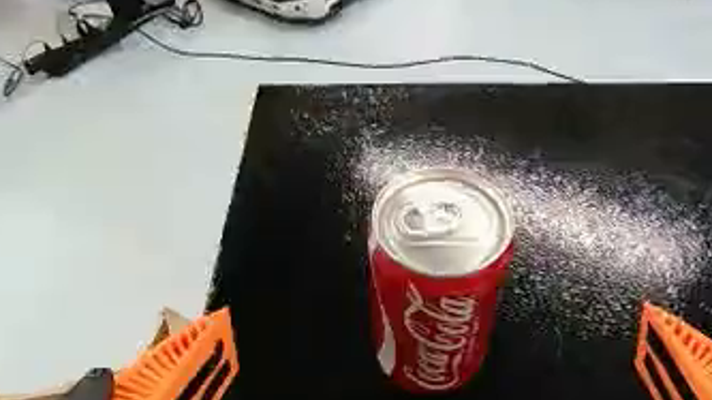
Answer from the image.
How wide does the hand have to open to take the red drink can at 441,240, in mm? 53 millimetres.
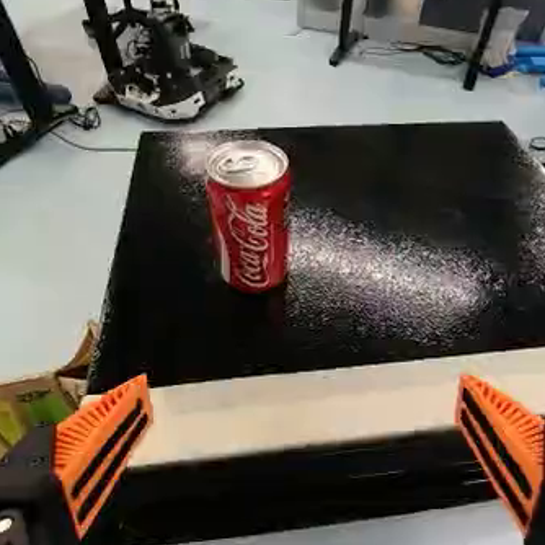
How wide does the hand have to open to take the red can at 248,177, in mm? 54 millimetres.
